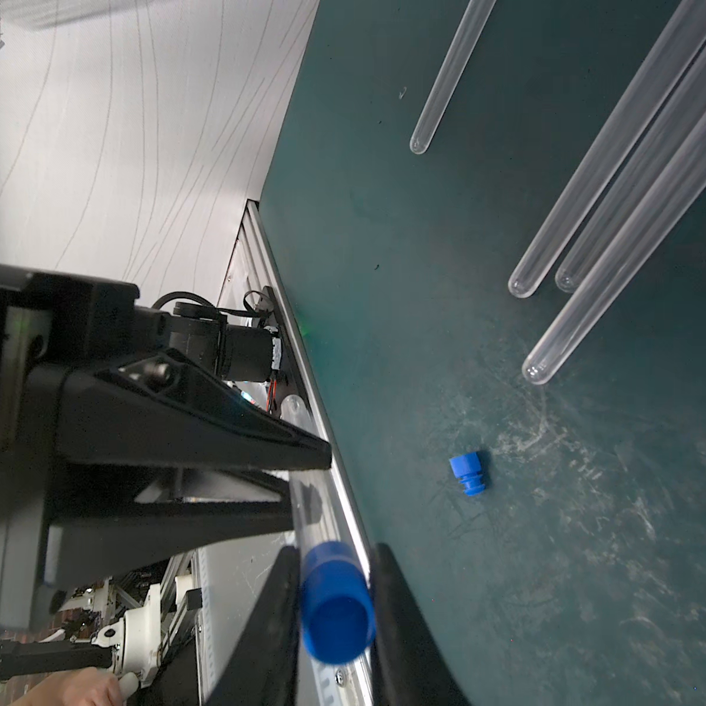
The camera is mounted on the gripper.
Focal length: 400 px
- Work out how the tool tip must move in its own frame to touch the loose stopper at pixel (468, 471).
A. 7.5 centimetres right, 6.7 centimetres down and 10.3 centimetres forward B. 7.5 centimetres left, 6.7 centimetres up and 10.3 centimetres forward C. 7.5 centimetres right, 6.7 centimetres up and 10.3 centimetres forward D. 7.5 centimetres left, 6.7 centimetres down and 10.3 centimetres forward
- A
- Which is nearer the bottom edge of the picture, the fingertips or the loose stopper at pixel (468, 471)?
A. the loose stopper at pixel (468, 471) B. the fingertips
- B
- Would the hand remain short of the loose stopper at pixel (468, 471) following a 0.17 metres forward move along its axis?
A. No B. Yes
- A
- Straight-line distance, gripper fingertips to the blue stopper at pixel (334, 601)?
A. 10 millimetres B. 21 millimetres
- B
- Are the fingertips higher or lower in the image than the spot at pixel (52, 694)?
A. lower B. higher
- B
